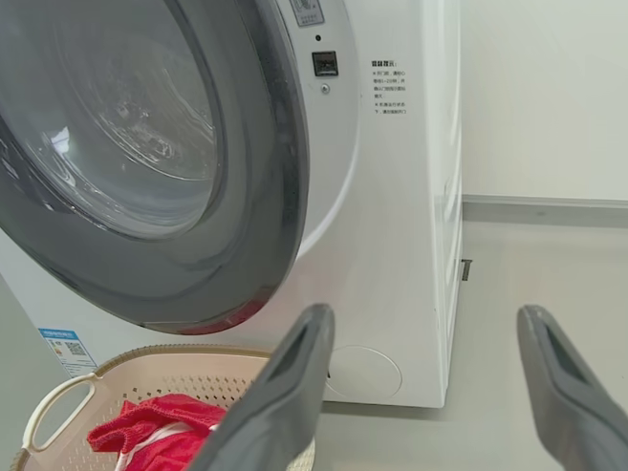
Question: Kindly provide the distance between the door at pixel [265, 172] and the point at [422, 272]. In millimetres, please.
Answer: The distance is about 213 mm.

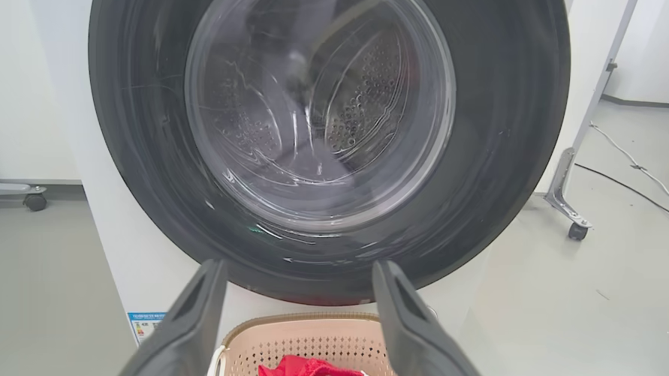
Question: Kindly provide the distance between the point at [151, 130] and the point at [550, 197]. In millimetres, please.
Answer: The distance is about 1183 mm.

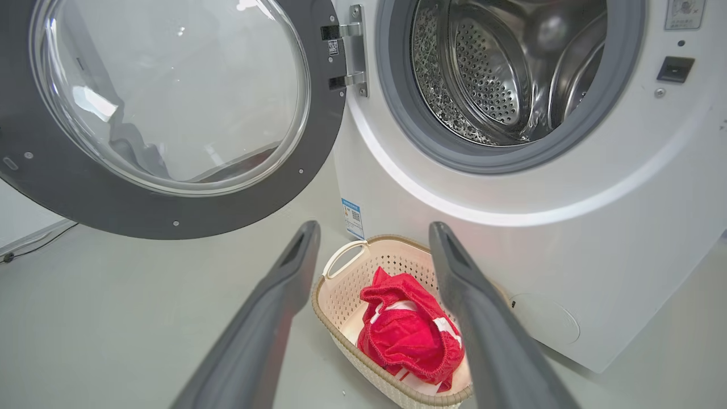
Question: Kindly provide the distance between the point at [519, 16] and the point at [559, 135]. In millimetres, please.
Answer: The distance is about 407 mm.

